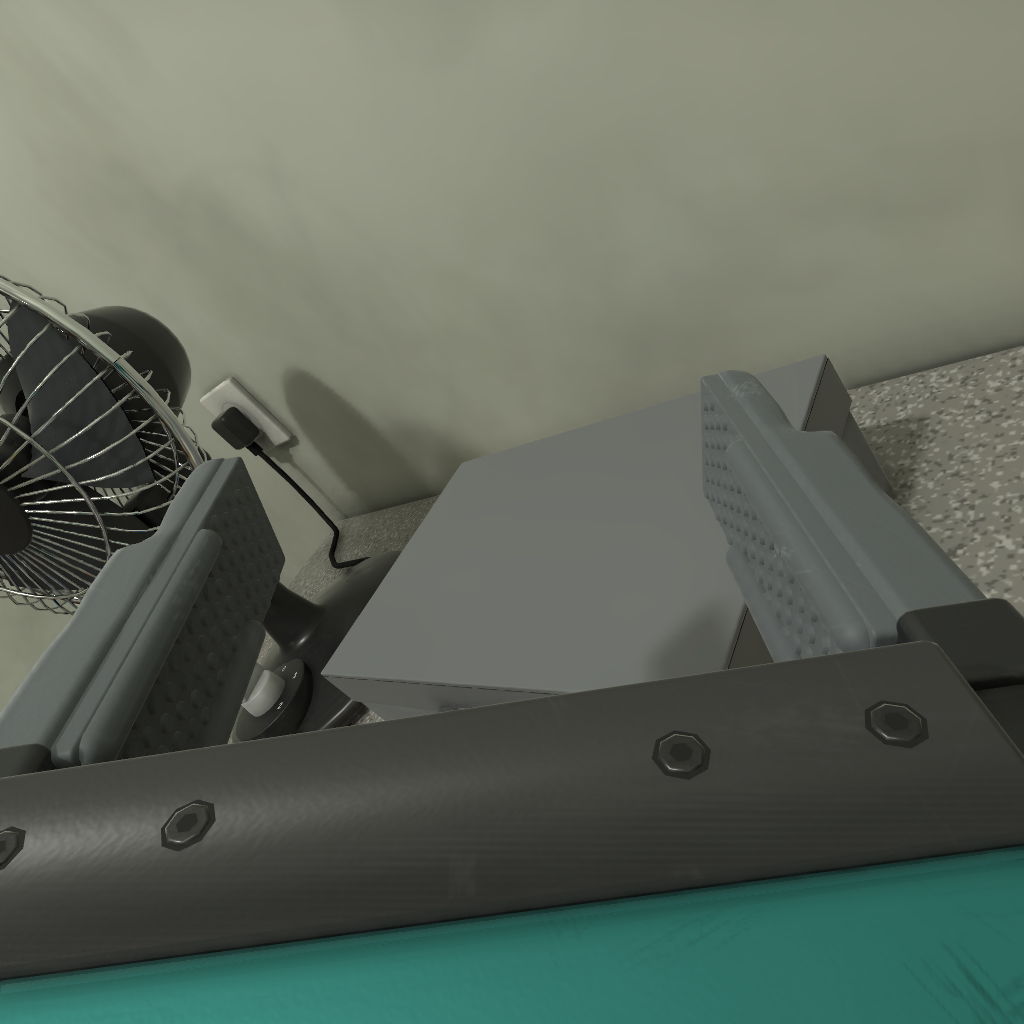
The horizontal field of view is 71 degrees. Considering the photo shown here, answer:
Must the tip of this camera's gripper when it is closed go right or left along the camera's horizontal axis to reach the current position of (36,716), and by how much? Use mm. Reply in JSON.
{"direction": "left", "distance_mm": 54}

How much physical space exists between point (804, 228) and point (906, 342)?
0.083 m

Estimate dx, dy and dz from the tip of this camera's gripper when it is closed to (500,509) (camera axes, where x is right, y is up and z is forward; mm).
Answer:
(1, -7, 240)

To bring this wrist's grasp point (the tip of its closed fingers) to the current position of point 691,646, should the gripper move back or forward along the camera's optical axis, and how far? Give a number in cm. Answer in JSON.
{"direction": "forward", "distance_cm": 7.8}

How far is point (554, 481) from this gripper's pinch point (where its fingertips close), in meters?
0.224

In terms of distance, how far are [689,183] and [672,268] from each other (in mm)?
50

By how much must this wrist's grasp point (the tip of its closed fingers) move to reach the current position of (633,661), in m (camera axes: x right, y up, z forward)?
(0.049, -0.060, 0.091)

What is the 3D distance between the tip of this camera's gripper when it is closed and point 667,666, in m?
0.114

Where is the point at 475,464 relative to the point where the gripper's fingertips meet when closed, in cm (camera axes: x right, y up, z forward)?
(-1.7, 2.3, 31.1)

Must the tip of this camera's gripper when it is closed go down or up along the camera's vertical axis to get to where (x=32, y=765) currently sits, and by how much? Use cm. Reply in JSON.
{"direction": "down", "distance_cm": 3.8}

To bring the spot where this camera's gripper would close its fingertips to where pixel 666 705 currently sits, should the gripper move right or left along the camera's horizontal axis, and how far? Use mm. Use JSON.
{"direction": "right", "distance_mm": 21}

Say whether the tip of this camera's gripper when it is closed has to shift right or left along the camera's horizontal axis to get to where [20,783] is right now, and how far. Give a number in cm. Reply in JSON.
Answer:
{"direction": "left", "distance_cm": 4.1}

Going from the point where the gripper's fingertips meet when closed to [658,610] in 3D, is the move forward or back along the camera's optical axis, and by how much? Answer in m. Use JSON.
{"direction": "forward", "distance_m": 0.101}

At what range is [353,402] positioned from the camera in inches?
25.55

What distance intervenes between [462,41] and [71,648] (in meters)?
0.365

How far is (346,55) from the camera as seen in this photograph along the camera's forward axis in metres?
0.392

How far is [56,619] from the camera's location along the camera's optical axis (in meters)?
1.532

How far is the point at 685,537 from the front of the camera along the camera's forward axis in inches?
10.74

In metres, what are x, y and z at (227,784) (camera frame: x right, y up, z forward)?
(-0.026, -0.025, 0.065)

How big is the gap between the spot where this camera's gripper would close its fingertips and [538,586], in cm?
16.8
